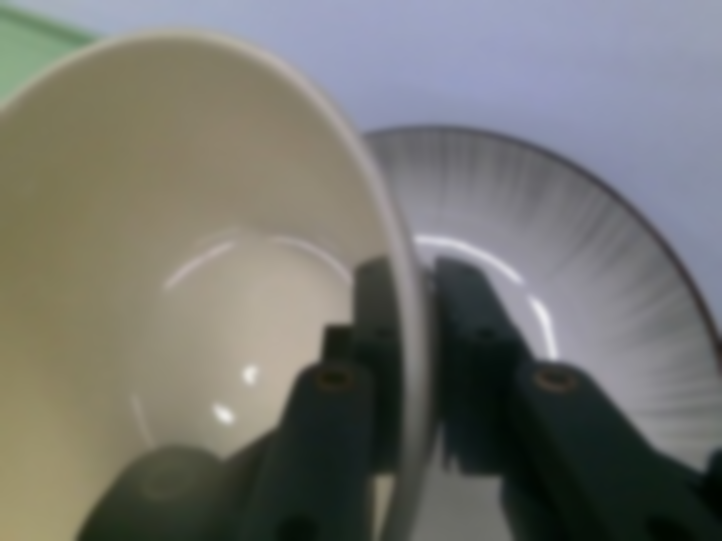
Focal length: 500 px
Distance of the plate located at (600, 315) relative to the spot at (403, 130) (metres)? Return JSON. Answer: {"answer_m": 0.09}
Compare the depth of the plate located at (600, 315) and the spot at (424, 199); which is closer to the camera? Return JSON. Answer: {"answer": "plate located at (600, 315)"}
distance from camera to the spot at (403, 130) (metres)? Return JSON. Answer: {"answer_m": 0.18}
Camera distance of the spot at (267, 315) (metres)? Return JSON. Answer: {"answer_m": 0.14}
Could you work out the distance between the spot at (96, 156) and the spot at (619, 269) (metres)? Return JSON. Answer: {"answer_m": 0.15}
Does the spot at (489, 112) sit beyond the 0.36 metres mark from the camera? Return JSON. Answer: {"answer": false}
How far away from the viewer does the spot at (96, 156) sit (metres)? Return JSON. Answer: {"answer_m": 0.13}
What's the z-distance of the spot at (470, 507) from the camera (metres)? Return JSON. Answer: {"answer_m": 0.16}
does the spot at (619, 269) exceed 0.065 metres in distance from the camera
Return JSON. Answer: {"answer": true}
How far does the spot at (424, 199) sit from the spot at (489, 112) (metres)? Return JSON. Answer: {"answer_m": 0.05}
